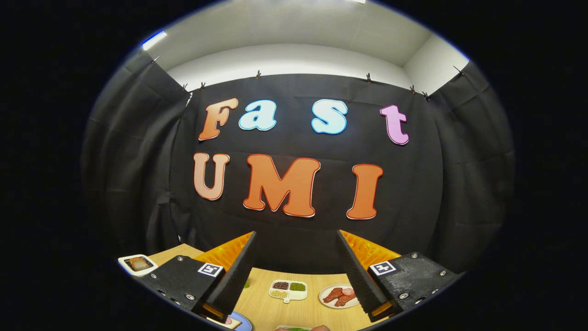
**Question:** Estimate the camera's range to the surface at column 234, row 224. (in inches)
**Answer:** It's 28.8 inches away.

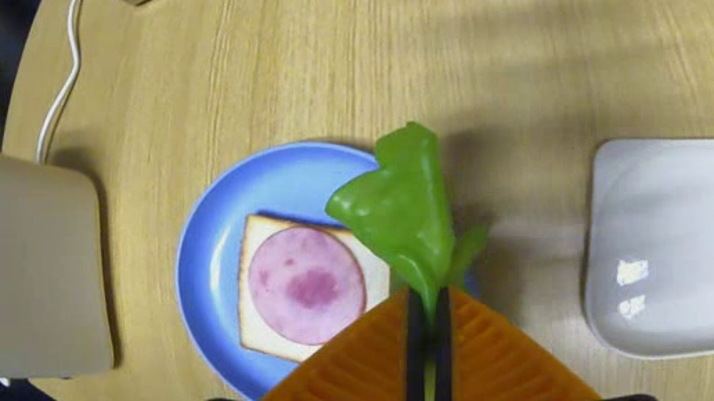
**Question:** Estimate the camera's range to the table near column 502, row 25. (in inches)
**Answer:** It's 10.3 inches away.

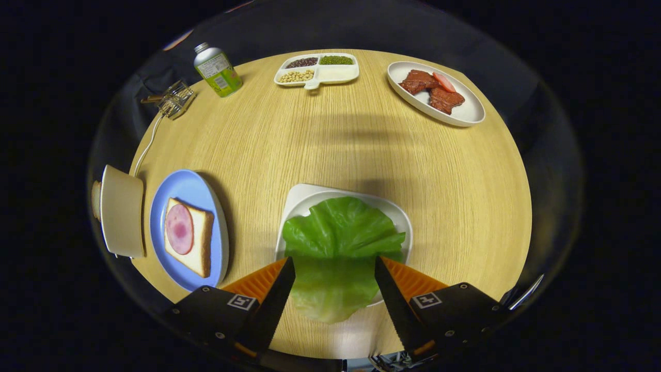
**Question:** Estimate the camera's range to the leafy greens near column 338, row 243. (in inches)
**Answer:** It's 6.3 inches away.

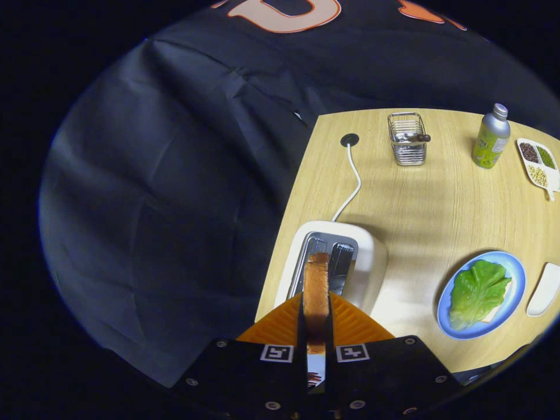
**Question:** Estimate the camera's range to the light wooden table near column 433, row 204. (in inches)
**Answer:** It's 11.7 inches away.

